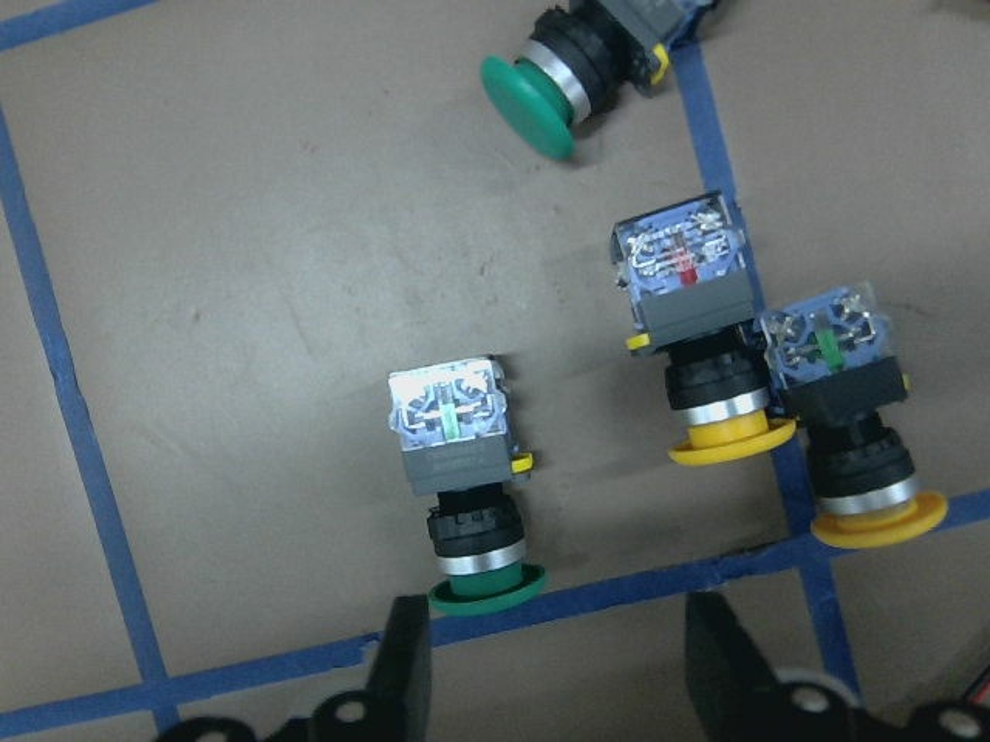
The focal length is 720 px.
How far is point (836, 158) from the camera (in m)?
0.235
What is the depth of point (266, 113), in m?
0.247
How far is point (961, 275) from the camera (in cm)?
23.5
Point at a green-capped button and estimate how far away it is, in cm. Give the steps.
Location: (528, 99)
Edges: (487, 59), (572, 144)
Apparent size = sqrt((572 - 487)^2 + (144 - 59)^2) = 120 px
Physical size ≈ 3.5 cm
Distance = focal length * physical size / apparent size = 720 * 3.5 / 120 = 21.0 cm
